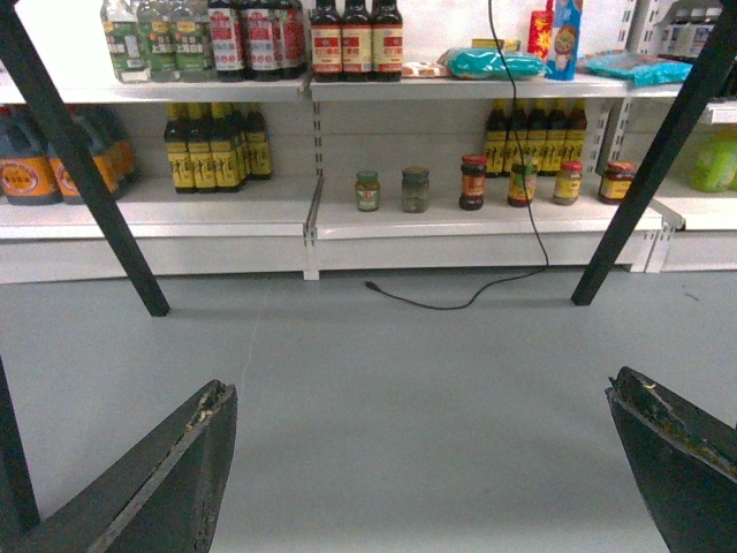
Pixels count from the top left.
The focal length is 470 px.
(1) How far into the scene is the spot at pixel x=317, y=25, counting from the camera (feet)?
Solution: 3.4
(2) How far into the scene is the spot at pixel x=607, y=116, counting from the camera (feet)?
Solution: 4.8
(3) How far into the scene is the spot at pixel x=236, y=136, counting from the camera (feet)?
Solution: 4.3
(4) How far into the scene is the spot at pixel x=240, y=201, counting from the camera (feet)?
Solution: 4.2
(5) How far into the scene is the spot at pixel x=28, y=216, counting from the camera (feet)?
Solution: 3.9
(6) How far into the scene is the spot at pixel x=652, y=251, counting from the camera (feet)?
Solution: 4.2
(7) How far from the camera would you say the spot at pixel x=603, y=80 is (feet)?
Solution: 3.6
